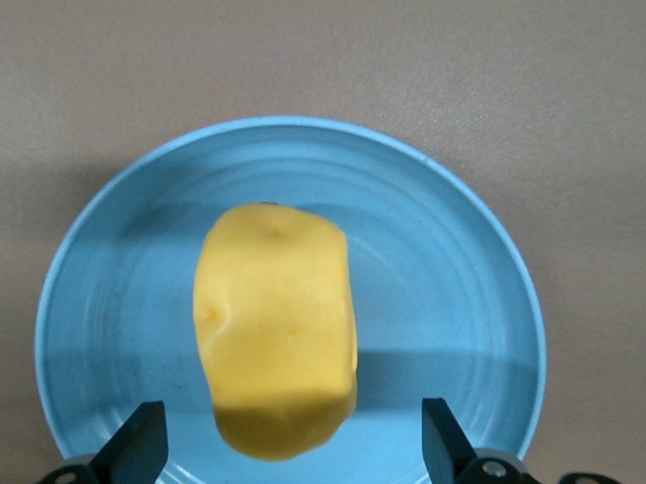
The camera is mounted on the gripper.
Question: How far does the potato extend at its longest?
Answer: 8.8 centimeters

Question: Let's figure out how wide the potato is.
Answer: 5.3 centimeters

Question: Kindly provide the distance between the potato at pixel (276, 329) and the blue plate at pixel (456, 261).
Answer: 7.5 centimeters

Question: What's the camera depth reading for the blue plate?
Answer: 16.7 centimeters

